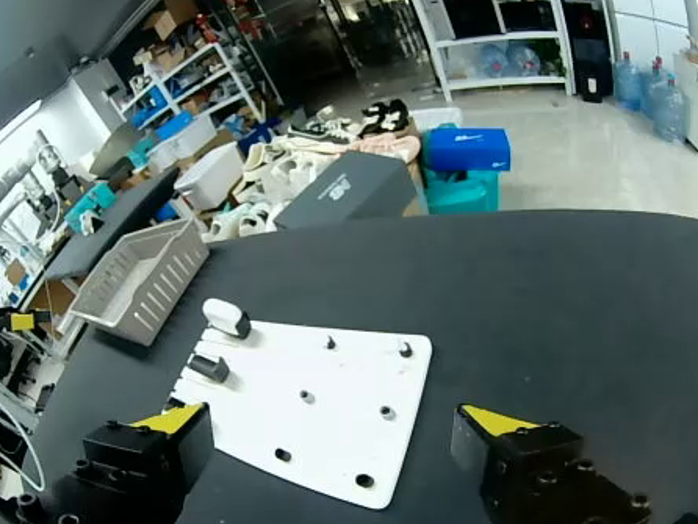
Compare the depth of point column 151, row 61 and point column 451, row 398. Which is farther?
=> Point column 151, row 61.
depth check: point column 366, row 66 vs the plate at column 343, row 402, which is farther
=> Point column 366, row 66.
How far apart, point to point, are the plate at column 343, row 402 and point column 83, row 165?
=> 4.84 m.
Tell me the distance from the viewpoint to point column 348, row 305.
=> 0.37 m.
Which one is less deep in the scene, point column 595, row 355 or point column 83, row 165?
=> Point column 595, row 355.
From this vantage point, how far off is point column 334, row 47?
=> 3.57 m.
